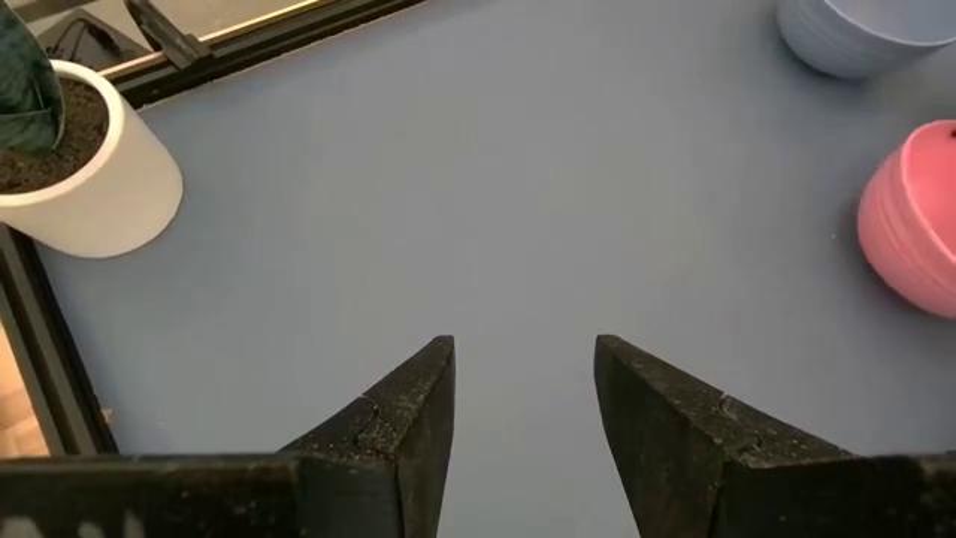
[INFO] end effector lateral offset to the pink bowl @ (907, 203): right: 26.0 cm
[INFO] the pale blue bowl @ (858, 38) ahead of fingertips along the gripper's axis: 32.1 cm
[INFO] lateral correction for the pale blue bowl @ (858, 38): right
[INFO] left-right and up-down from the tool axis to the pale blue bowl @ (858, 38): right: 28.4 cm / up: 10.0 cm
